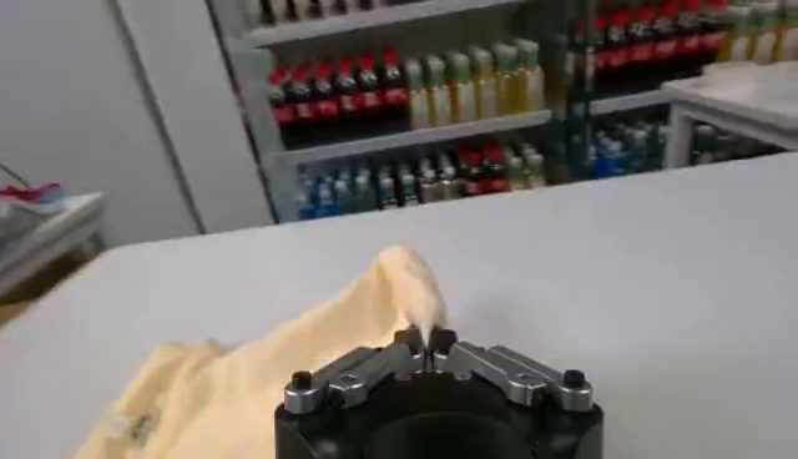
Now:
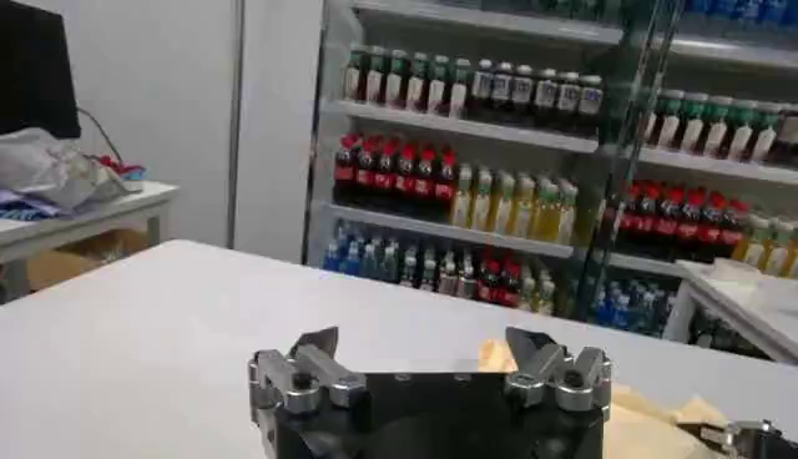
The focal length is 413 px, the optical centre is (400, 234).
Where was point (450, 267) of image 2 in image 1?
[430, 175]
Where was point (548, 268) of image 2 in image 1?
[529, 141]
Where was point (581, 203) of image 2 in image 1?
[545, 59]
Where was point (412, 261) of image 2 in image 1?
[388, 182]
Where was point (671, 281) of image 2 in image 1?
[658, 110]
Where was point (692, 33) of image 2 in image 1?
out of view
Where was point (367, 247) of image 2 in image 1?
[337, 184]
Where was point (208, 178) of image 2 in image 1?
[150, 172]
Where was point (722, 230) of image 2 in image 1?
[702, 34]
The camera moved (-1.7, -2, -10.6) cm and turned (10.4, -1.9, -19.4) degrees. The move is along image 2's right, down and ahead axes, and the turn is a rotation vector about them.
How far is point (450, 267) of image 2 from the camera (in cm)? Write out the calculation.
Match in image 1: (430, 175)
Lens distortion: small
Corrected for the turn = (430, 175) rotated by (-10.4, 1.9, 19.4) degrees = (449, 264)
Disparity in y = 264 - 267 = -3 px, too small to triangulate
Depth: about 147.1 cm
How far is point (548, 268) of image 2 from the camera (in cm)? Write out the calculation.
Match in image 1: (529, 141)
Lens distortion: small
Corrected for the turn = (529, 141) rotated by (-10.4, 1.9, 19.4) degrees = (553, 265)
Disparity in x = 553 - 548 = 5 px, too small to triangulate
Depth: about 157.0 cm
